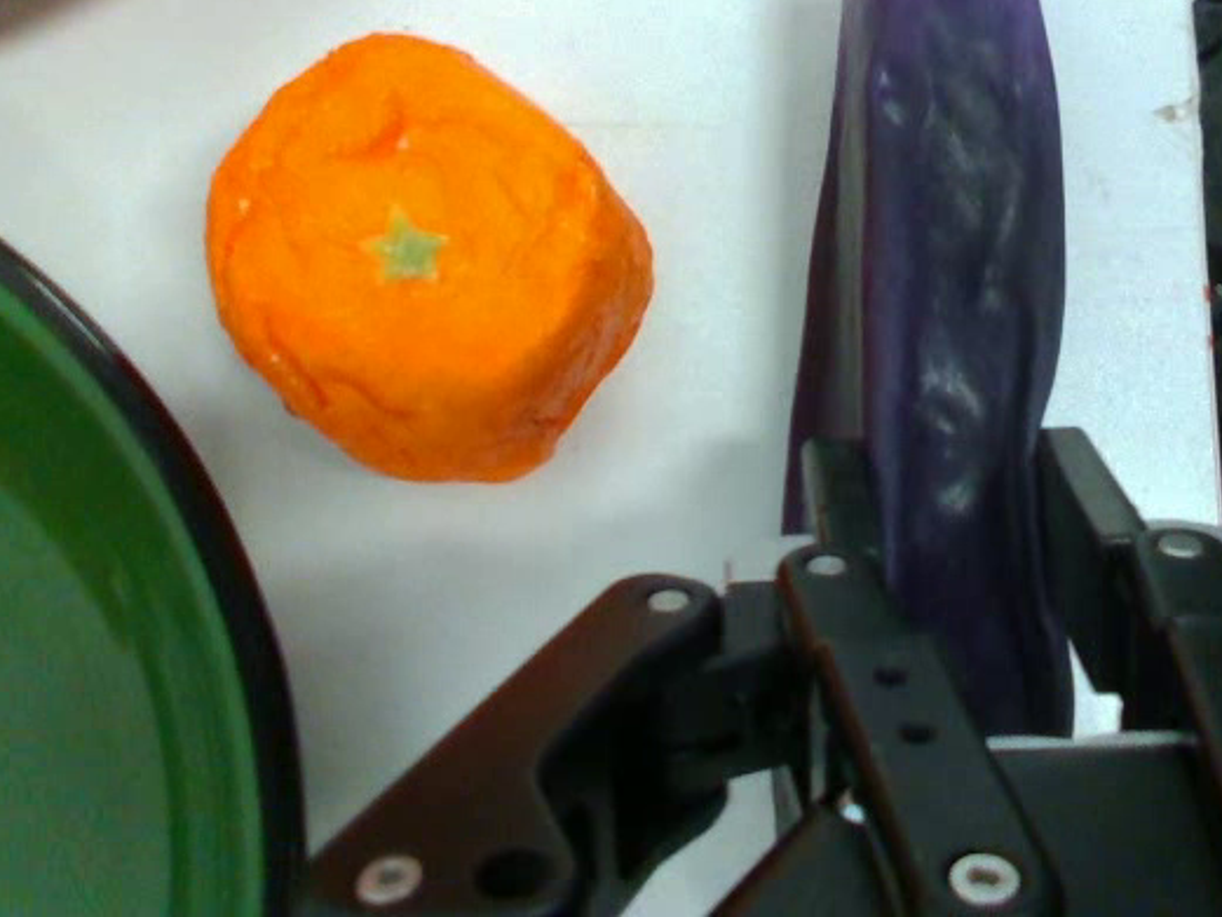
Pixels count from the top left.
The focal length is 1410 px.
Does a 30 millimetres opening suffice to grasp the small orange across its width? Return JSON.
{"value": false}
